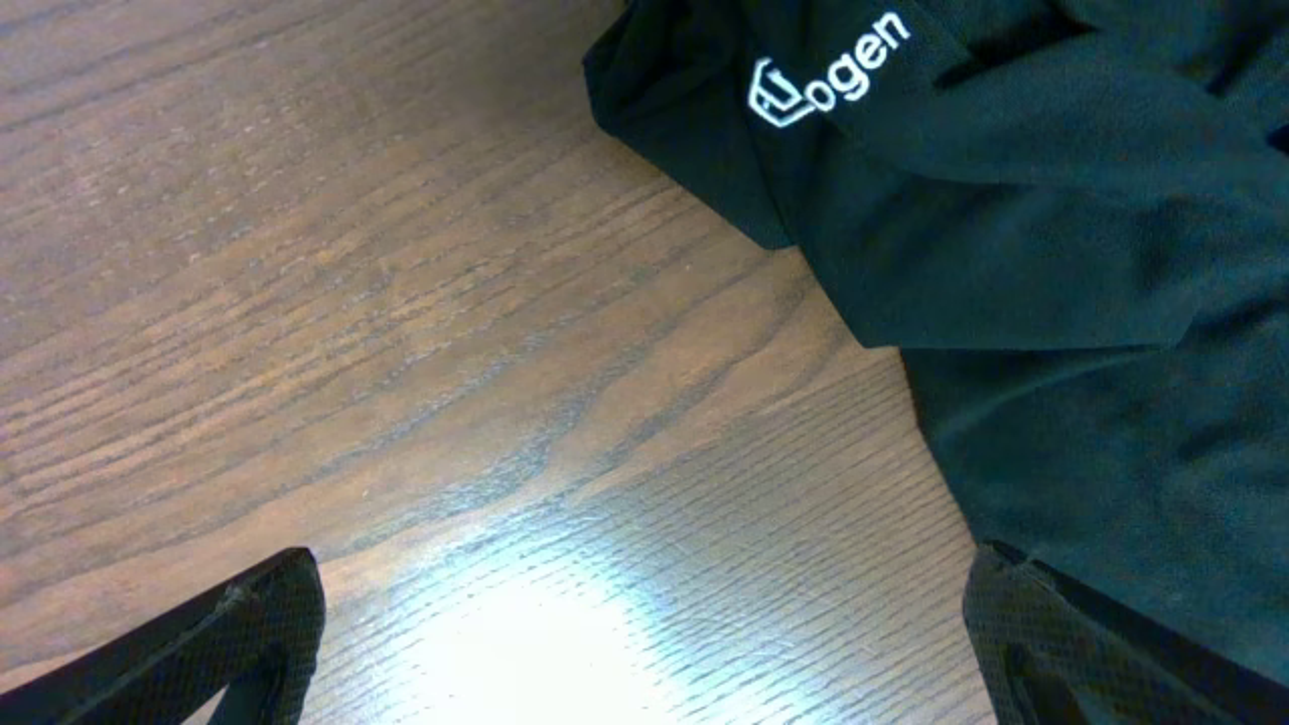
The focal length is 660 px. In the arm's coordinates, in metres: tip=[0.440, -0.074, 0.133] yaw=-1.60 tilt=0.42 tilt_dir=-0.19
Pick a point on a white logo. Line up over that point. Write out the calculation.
White logo: at (780, 103)
Going straight down, the gripper lands at: (611, 451)
Offset right in the image ≈ 0.049 m
Offset up in the image ≈ 0.113 m
Image right, in the arm's axes = (cos(yaw), sin(yaw)) = (cos(-1.60), sin(-1.60)) = (-0.029, -1.000)
Image up, in the arm's axes = (-sin(yaw), cos(yaw)) = (1.000, -0.029)
Move = offset right × image right + offset up × image up = 0.049 × (-0.029, -1.000) + 0.113 × (1.000, -0.029) = (0.112, -0.052) m
New position = tip + move = (0.440, -0.074) + (0.112, -0.052) = (0.552, -0.126) m
Length of the move = √(0.112² + (-0.052)²) = 0.123 m
Lined up to begin with (within 0.02 m)? 0.123 ≥ 0.02, so no
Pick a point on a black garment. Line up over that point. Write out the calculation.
Black garment: at (1028, 204)
Going straight down, the gripper lands at: (611, 451)
Offset right in the image ≈ 0.130 m
Offset up in the image ≈ 0.085 m
Image right, in the arm's axes = (cos(yaw), sin(yaw)) = (cos(-1.60), sin(-1.60)) = (-0.029, -1.000)
Image up, in the arm's axes = (-sin(yaw), cos(yaw)) = (1.000, -0.029)
Move = offset right × image right + offset up × image up = 0.130 × (-0.029, -1.000) + 0.085 × (1.000, -0.029) = (0.081, -0.132) m
New position = tip + move = (0.440, -0.074) + (0.081, -0.132) = (0.521, -0.206) m
Length of the move = √(0.081² + (-0.132)²) = 0.155 m
Lined up to begin with (within 0.02 m)? 0.155 ≥ 0.02, so no
